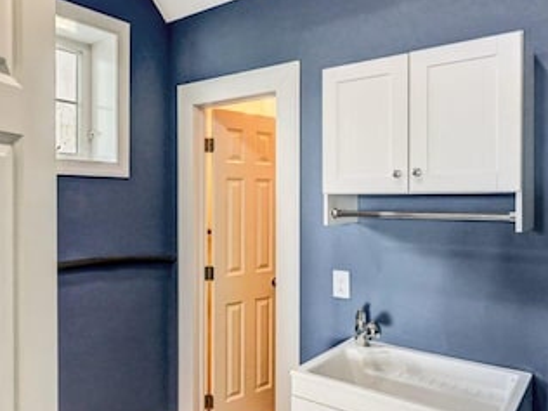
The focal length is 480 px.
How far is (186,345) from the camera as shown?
2805 millimetres

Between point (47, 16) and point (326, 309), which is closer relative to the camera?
point (47, 16)

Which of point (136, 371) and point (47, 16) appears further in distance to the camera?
point (136, 371)

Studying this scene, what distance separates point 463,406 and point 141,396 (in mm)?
1763

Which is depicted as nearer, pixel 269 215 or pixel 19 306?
pixel 19 306

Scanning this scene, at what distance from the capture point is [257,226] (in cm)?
318

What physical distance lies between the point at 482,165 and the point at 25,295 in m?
1.45

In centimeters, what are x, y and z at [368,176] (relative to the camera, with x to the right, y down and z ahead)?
(35, -11, 188)

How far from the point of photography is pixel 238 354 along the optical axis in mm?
3014

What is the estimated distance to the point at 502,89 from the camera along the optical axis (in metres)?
1.64

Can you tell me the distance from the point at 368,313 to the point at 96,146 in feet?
5.52

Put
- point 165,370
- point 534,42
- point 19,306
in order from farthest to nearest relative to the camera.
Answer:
point 165,370 > point 534,42 > point 19,306

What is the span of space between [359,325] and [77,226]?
145cm

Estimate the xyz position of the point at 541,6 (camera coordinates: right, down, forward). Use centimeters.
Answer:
(94, -71, 185)

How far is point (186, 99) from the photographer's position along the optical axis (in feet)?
9.20

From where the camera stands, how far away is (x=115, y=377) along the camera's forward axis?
2.53m

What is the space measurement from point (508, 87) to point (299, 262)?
1193mm

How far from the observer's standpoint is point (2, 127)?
0.82m

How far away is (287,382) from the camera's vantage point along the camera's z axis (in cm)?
235

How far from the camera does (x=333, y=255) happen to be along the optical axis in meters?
2.28

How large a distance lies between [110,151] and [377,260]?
1.52m

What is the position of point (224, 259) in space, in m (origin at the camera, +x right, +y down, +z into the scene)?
(-0.32, 0.33, 2.92)

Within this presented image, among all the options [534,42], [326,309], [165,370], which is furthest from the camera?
[165,370]
